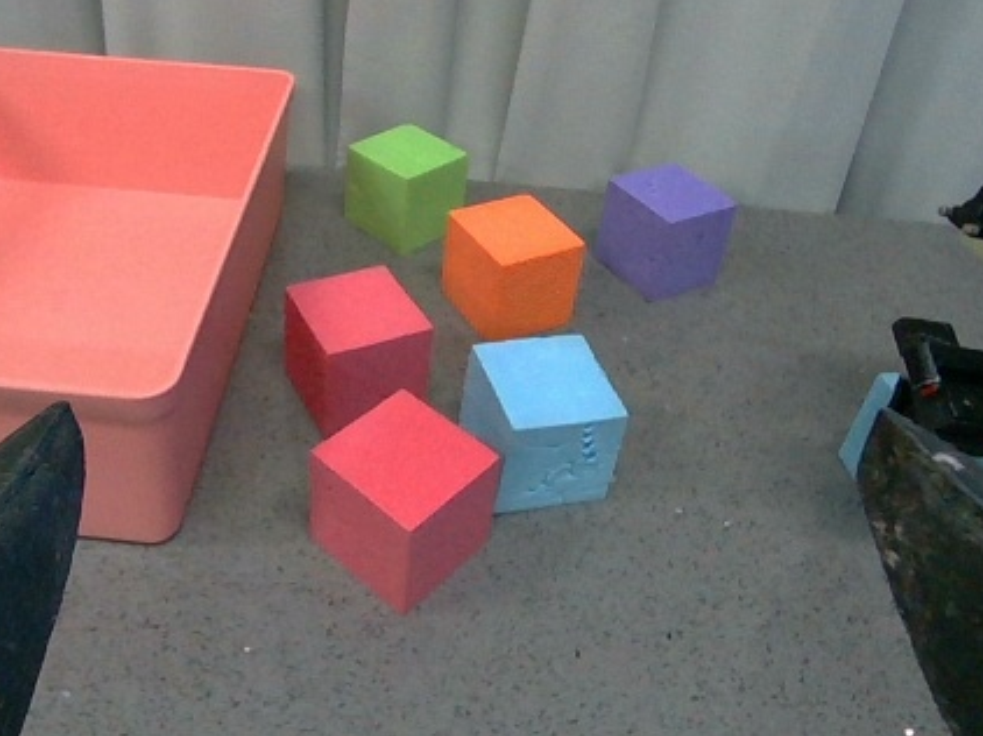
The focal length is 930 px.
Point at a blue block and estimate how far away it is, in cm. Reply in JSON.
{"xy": [543, 406], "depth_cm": 43.1}
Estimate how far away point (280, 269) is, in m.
0.620
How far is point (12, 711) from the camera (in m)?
0.086
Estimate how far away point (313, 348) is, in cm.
46.8
